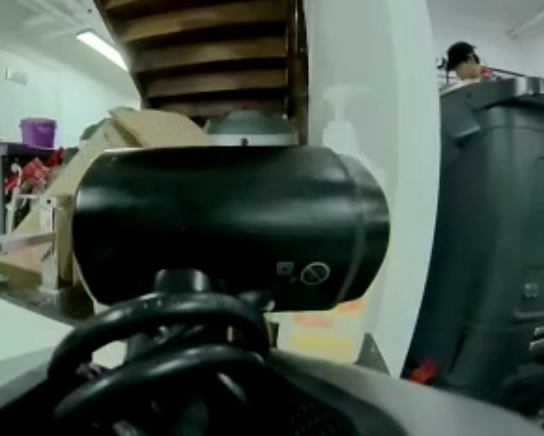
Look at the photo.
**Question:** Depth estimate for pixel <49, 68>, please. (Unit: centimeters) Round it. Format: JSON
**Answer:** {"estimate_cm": 219}

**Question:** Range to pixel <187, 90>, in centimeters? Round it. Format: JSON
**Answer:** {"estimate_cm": 215}

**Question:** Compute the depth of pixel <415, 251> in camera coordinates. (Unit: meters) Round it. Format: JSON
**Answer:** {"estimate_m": 0.61}

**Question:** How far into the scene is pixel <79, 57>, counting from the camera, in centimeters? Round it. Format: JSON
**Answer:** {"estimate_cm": 263}

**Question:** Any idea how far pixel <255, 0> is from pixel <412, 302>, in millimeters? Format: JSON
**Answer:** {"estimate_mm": 1895}

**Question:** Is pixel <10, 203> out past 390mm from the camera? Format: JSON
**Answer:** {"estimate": true}

